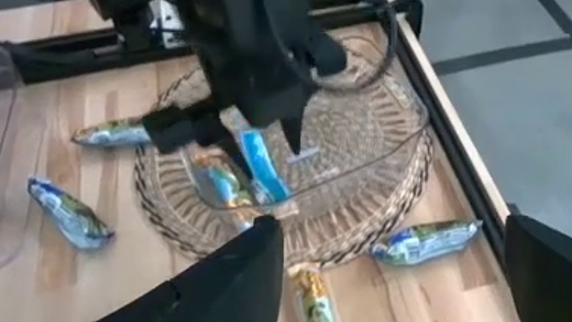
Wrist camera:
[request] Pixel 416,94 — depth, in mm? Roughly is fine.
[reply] 677 mm
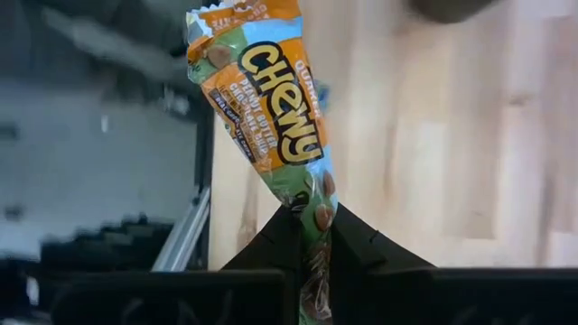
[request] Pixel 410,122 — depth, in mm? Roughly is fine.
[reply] 273 mm
